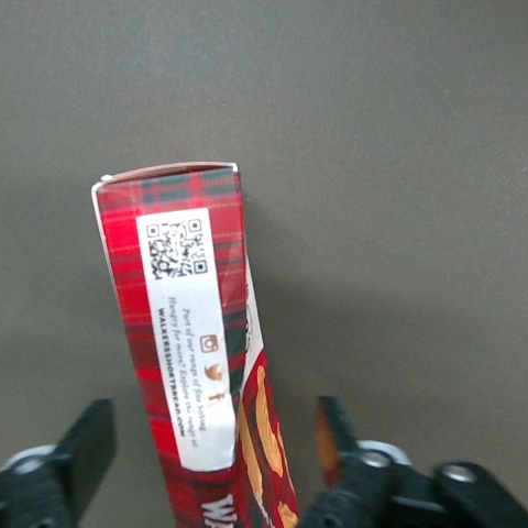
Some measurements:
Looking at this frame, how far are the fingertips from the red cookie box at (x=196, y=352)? 57mm
